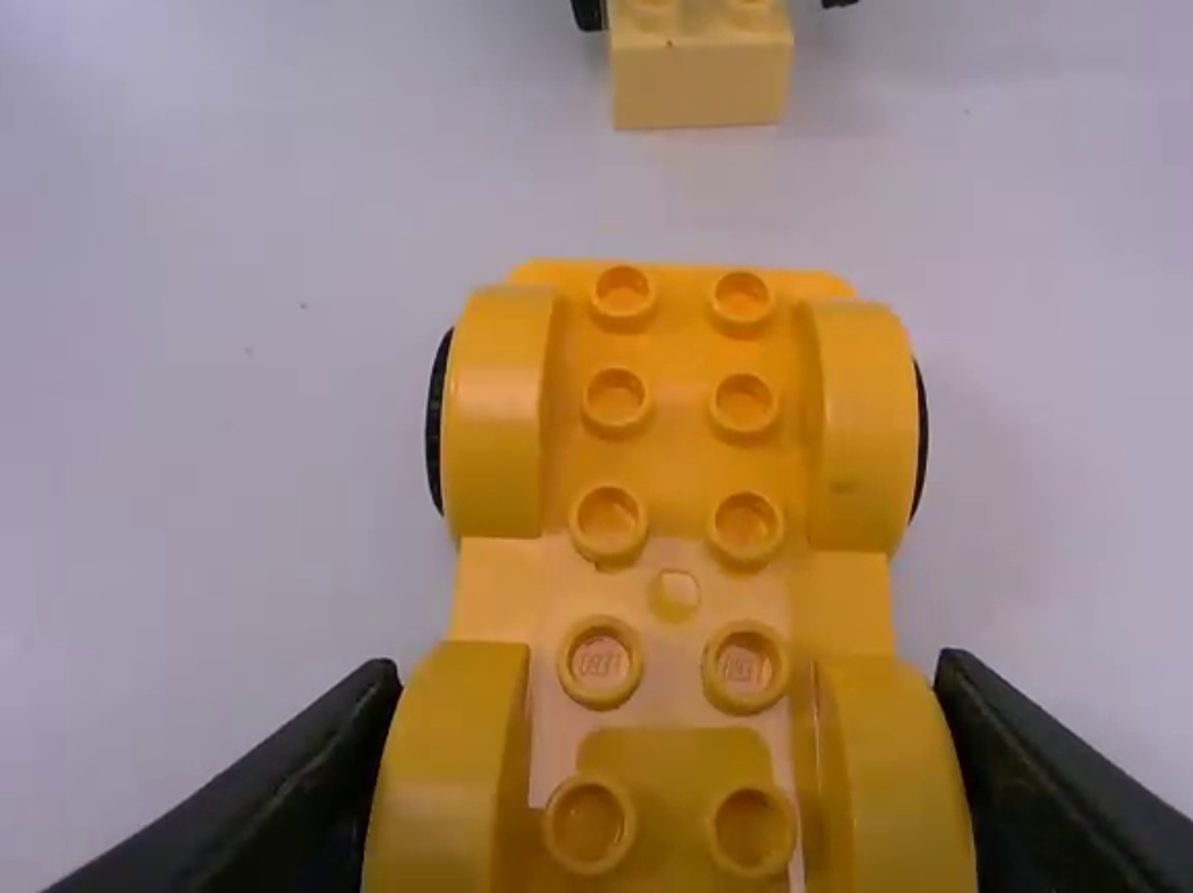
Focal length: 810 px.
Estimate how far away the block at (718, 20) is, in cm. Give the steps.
Actual span ≈ 3.2 cm
Opposite edges: (609, 27), (789, 16)
Span in the image = √((789 - 609)² + (27 - 16)²) = 180 px
Distance = focal length × actual span / span in the image = 810 × 3.2 / 180 = 14.4 cm
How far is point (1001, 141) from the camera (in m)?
0.16
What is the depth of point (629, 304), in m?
0.11
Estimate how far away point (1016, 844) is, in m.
0.07
